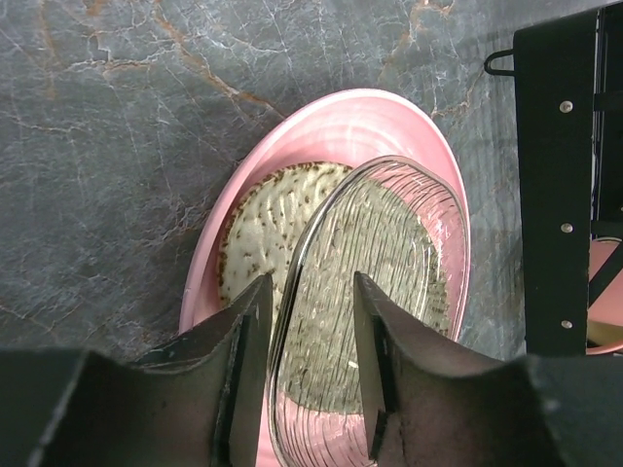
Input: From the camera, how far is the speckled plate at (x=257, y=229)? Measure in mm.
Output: 152
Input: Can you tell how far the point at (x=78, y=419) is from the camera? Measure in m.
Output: 0.035
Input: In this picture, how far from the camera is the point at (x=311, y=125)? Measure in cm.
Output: 15.4
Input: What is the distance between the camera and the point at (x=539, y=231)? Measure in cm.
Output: 31.9
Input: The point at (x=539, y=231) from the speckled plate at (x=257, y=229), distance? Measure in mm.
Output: 269
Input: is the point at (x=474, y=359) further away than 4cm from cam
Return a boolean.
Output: True
